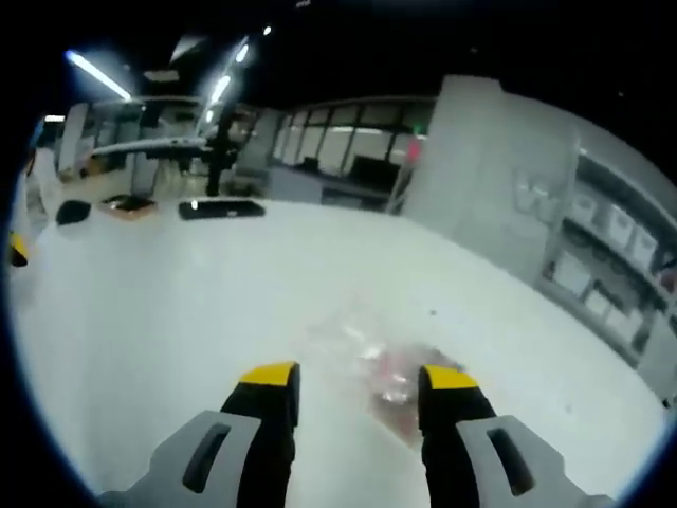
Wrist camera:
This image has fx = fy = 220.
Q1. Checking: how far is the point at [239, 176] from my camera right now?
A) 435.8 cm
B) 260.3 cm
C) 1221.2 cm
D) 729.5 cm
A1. B

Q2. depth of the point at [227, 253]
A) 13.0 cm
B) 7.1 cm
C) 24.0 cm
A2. C

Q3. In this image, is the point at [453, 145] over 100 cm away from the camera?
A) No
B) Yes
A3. B

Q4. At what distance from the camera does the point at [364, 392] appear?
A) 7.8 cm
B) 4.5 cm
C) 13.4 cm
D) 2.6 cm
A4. C

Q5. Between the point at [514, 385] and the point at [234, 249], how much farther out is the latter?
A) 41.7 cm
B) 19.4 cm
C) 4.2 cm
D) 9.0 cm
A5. D

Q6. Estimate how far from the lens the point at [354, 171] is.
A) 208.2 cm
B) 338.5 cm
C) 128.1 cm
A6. B

